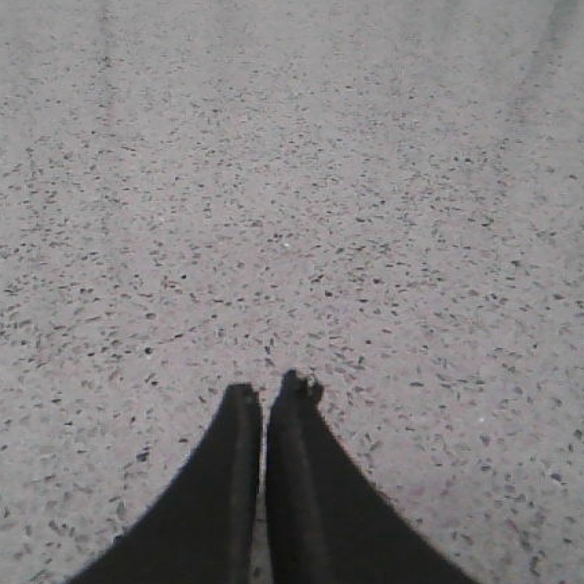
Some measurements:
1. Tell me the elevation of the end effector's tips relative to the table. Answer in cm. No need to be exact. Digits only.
4
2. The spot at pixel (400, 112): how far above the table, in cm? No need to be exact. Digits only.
0
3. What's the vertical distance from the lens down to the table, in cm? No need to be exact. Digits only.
13
